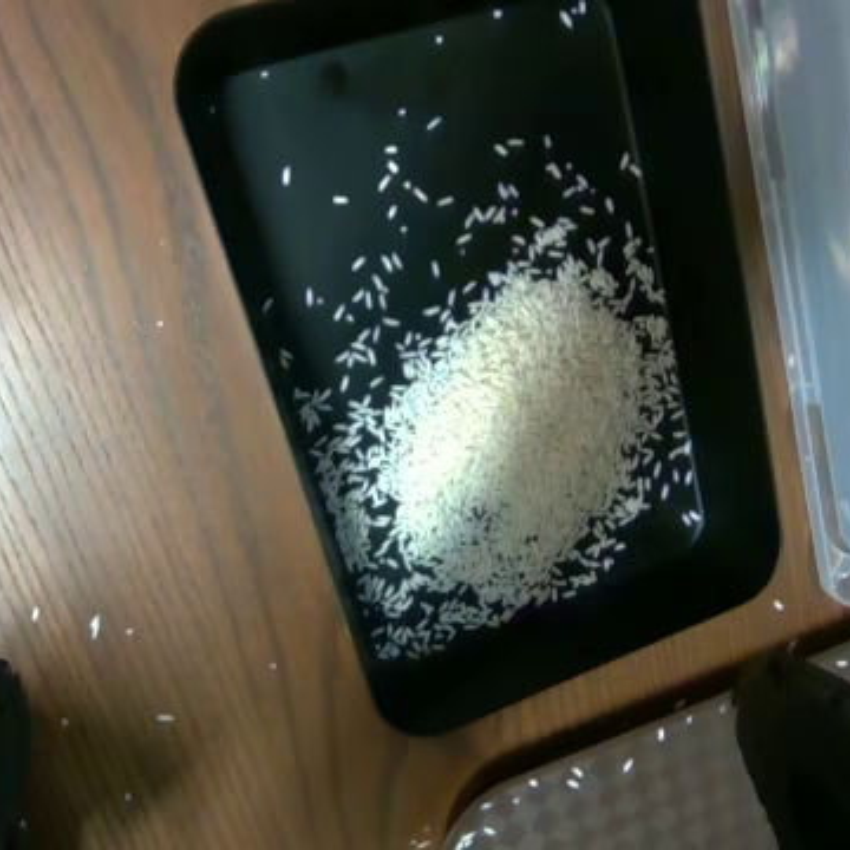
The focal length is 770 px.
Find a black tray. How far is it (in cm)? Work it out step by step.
Position in the image: (305, 74)
Endpoints: (275, 391), (732, 240)
Size in pixels = √((732 − 275)² + (391 − 240)²) = 481 px
Actual size ≈ 18.9 cm
Distance from the camera = focal length × actual size / size in pixels = 770 × 18.9 / 481 = 30.3 cm
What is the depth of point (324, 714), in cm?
33.8
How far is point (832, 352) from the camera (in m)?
0.335
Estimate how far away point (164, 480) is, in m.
0.301
